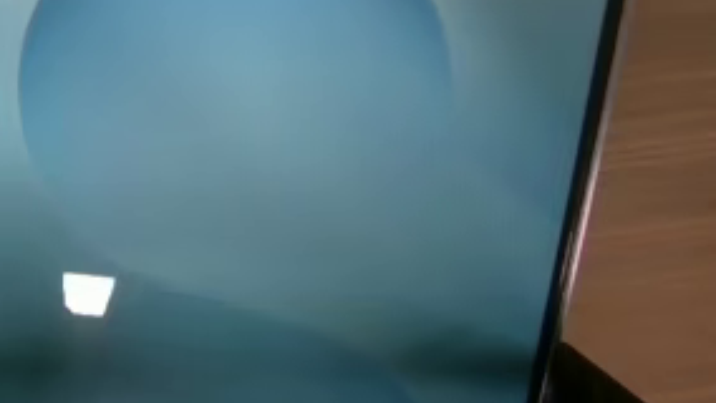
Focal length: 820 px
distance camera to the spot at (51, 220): 7 centimetres
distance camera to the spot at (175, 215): 8 centimetres
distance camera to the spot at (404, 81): 8 centimetres
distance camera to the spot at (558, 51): 8 centimetres
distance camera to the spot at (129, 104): 7 centimetres
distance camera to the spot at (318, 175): 8 centimetres
